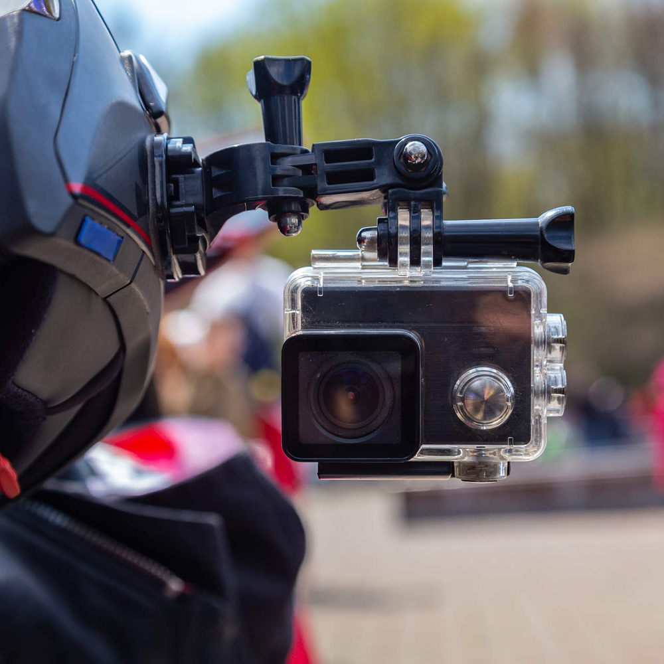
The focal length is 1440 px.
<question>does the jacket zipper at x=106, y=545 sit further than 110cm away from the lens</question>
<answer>no</answer>
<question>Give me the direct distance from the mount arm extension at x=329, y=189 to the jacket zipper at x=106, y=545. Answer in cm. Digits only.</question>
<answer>17.2</answer>
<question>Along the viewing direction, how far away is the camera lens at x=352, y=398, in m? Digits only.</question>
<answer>0.374</answer>
